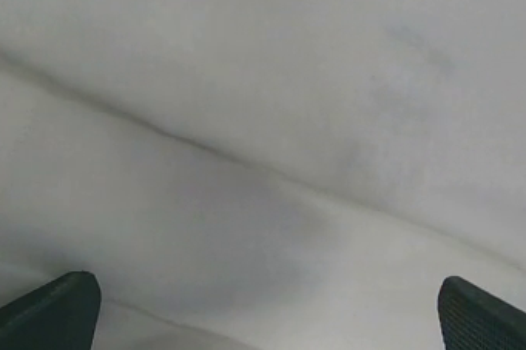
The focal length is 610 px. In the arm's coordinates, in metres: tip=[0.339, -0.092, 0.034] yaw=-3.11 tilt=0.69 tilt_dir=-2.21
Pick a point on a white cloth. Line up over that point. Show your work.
White cloth: at (428, 30)
Going straight down, the gripper lands at: (225, 256)
Error right in the image ≈ 0.063 m
Error up in the image ≈ 0.059 m
Image right, in the arm's axes = (cos(yaw), sin(yaw)) = (cos(-3.11), sin(-3.11)) = (-1.000, -0.032)
Image up, in the arm's axes = (-sin(yaw), cos(yaw)) = (0.032, -1.000)
Move = error right × image right + error up × image up = 0.063 × (-1.000, -0.032) + 0.059 × (0.032, -1.000) = (-0.061, -0.061) m
Goal = tip + move = (0.339, -0.092) + (-0.061, -0.061) = (0.278, -0.153) m
Distance to move = √((-0.061)² + (-0.061)²) = 0.086 m
Already lined up (within 0.02 m)? 0.086 ≥ 0.02, so no
